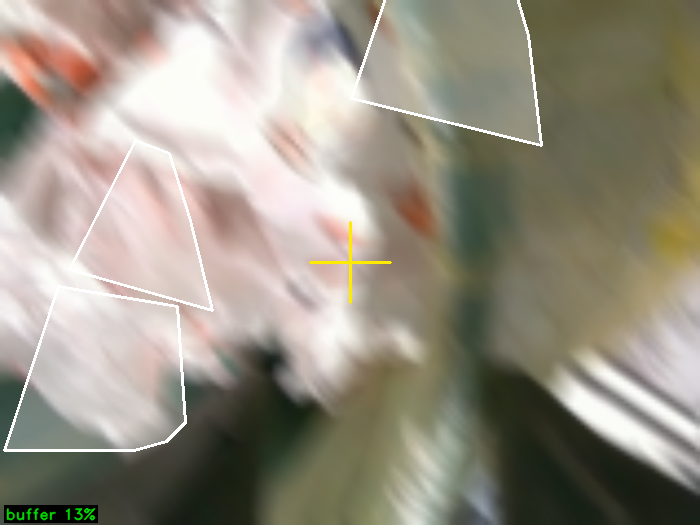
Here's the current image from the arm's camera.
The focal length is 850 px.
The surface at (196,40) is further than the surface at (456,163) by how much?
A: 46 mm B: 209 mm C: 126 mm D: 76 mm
A: 46 mm
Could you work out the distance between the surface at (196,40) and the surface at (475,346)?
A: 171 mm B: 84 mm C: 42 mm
B: 84 mm
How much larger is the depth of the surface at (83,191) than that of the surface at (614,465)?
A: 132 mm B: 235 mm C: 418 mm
A: 132 mm
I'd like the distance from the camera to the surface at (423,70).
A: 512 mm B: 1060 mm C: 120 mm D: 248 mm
C: 120 mm
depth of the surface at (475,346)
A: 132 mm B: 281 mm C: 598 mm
A: 132 mm
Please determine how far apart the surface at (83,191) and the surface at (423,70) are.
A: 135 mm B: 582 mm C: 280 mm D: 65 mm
A: 135 mm
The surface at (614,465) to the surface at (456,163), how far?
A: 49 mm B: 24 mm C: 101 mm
A: 49 mm
